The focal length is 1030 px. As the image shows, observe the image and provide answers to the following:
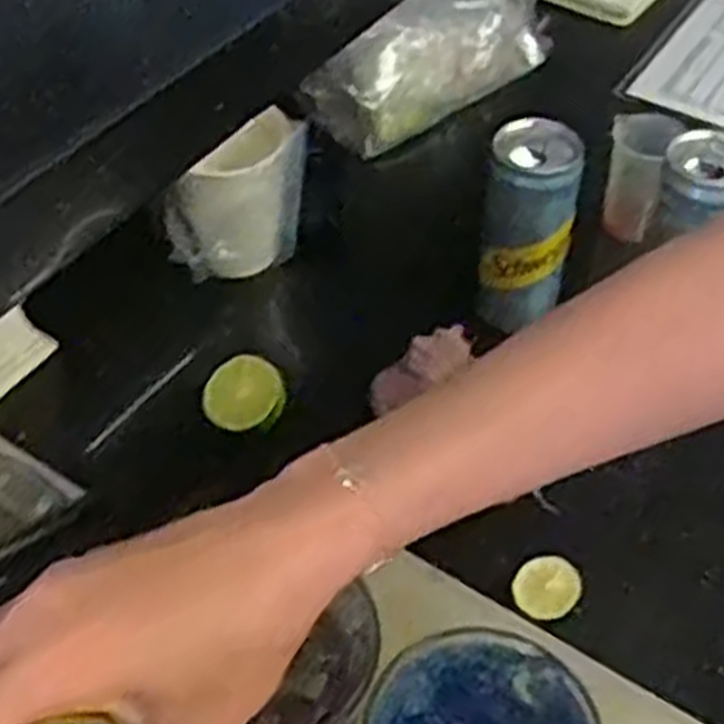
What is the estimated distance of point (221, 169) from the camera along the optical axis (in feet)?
2.19

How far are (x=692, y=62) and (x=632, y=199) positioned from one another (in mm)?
297

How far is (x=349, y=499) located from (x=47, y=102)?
2.49 m

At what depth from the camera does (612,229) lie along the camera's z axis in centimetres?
77.4

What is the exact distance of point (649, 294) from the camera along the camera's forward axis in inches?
13.96

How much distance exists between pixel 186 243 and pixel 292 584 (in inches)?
16.72

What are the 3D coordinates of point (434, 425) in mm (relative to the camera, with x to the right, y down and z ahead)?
(24, 21, 338)

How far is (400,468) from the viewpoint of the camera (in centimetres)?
33.2

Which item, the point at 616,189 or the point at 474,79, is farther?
the point at 474,79

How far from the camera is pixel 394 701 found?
40.1 centimetres

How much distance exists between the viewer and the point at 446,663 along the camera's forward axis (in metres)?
0.41

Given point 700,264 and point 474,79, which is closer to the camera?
point 700,264

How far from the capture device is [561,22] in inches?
37.35

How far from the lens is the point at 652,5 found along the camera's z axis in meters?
0.96

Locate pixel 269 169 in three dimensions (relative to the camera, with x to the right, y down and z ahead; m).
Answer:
(-0.060, -0.125, 0.666)

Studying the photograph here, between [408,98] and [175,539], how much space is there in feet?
1.85

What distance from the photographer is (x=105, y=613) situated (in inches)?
12.32

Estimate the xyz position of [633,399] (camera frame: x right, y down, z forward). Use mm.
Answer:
(93, 13, 353)

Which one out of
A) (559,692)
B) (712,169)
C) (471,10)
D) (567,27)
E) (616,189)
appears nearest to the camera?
(559,692)

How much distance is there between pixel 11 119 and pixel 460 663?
247.4 centimetres

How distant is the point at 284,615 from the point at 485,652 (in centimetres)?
12.1

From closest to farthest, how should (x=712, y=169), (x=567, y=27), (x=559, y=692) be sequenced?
(x=559, y=692)
(x=712, y=169)
(x=567, y=27)

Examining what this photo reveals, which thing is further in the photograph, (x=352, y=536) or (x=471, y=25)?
(x=471, y=25)
